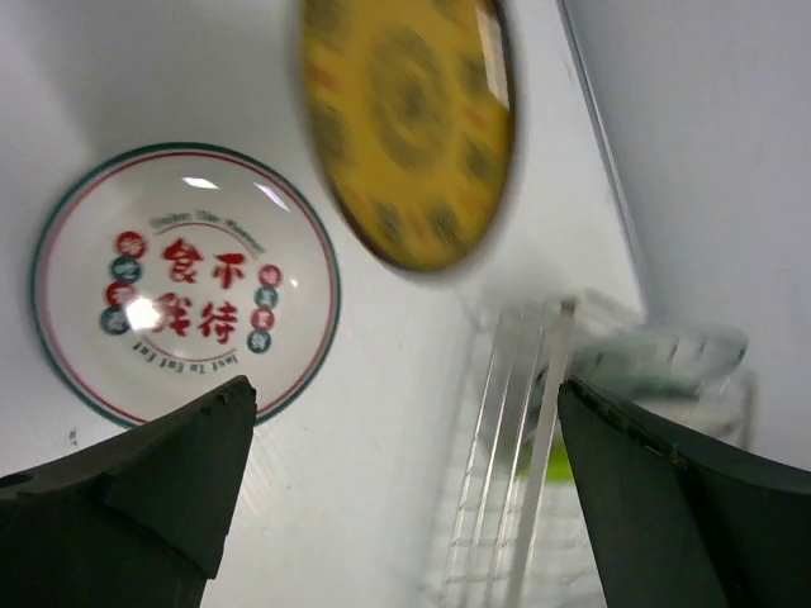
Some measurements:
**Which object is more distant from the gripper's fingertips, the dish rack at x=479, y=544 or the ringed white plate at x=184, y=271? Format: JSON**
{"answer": "dish rack"}

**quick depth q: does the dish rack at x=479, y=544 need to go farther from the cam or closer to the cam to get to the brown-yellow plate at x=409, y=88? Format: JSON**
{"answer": "closer"}

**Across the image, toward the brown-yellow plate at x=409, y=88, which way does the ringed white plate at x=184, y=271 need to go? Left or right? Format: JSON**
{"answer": "right"}

